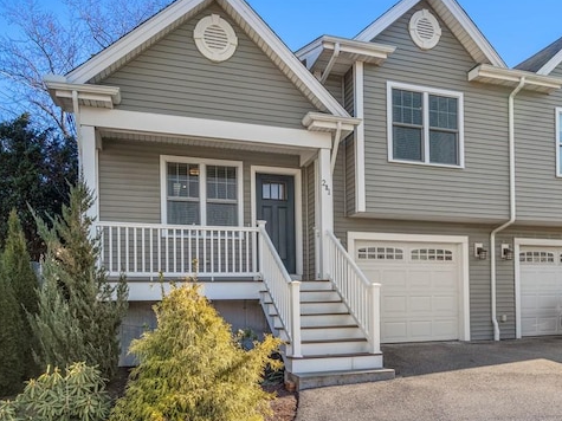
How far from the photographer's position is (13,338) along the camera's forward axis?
22.8 feet

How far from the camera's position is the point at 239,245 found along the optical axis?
8331mm

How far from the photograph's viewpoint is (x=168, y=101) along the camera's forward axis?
7.97m

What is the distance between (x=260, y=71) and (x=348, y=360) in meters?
4.94

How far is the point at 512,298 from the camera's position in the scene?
10.8 metres

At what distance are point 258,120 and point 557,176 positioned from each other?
687 centimetres

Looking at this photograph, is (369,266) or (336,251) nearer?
(336,251)

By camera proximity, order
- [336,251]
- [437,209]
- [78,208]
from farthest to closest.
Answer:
[437,209] > [336,251] > [78,208]

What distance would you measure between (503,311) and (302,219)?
5.03 m

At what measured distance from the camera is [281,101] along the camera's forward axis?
8.54 metres

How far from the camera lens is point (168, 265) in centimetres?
857

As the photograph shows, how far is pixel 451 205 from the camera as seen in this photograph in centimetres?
973

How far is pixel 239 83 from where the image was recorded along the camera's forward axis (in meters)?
8.35

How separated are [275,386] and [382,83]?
597cm

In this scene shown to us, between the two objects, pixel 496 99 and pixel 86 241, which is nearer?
pixel 86 241

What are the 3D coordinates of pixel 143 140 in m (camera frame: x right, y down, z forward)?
(-2.36, -1.21, 8.59)

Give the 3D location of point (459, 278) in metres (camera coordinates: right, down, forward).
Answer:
(3.84, 1.46, 10.49)

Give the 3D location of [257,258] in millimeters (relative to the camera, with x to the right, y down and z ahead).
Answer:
(-401, 819, 8469)

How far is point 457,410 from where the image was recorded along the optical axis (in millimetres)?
5423

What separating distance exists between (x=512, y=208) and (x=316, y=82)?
5.03 m

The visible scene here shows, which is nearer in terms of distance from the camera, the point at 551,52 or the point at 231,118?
the point at 231,118

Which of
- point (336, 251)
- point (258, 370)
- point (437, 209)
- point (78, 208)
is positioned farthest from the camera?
point (437, 209)

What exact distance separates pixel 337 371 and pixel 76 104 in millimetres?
5342
